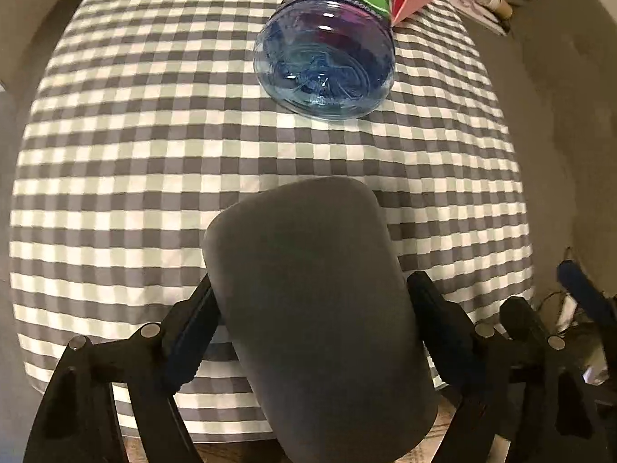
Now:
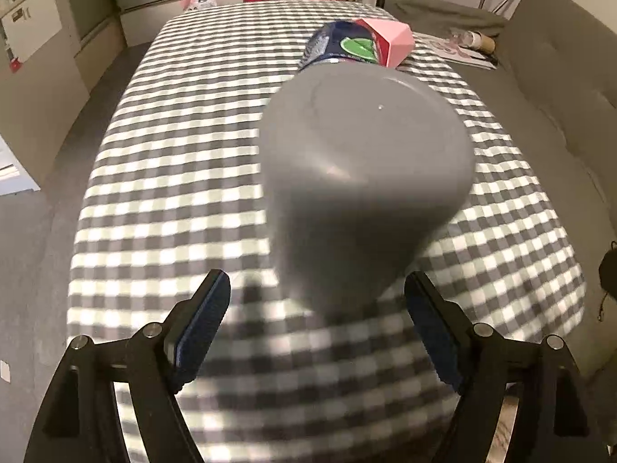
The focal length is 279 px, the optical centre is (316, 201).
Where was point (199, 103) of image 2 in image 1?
[161, 20]
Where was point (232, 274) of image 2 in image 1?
[169, 250]
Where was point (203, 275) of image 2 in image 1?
[138, 248]
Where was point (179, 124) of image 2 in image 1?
[132, 46]
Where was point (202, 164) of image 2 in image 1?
[149, 103]
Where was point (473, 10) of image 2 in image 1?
out of view
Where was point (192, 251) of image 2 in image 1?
[128, 217]
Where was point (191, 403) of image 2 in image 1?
hidden
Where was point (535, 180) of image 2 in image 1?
[519, 187]
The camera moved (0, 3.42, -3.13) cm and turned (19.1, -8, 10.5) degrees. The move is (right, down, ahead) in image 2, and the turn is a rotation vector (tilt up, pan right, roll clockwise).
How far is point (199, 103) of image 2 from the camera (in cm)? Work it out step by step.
Same point in image 1: (161, 20)
Lens distortion: too large to triangulate
Estimated depth ~ 22.0 cm
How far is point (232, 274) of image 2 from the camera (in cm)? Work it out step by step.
Same point in image 1: (169, 250)
Lens distortion: too large to triangulate
Estimated depth ~ 14.3 cm
